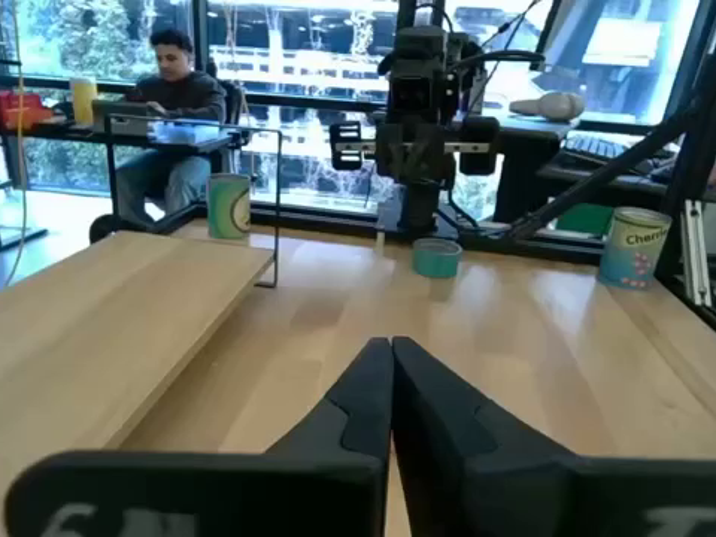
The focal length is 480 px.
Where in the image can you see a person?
(164, 103)

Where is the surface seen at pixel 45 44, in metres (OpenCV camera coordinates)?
(-1.869, -1.342, 2.802)

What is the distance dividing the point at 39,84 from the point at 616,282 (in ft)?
11.163

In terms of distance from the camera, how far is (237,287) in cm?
46.1

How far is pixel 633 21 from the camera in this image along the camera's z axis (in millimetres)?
2307

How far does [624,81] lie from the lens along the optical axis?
2.509 metres

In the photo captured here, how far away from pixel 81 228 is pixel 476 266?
3.212 metres

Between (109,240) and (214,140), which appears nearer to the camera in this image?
(109,240)

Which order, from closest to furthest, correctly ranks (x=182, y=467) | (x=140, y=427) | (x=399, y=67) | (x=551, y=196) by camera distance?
1. (x=182, y=467)
2. (x=140, y=427)
3. (x=399, y=67)
4. (x=551, y=196)

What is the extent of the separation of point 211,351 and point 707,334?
54.5cm

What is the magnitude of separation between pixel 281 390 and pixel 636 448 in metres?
0.274

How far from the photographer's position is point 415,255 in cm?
65.1

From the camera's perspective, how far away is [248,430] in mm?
344

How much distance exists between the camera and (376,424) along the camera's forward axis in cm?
6.6

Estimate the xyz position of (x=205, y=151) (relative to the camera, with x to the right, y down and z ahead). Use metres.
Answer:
(-0.662, -0.505, 2.063)

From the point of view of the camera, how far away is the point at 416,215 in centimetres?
74.2

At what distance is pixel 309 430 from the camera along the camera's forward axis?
6.4 cm

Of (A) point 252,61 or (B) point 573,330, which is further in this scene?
(A) point 252,61
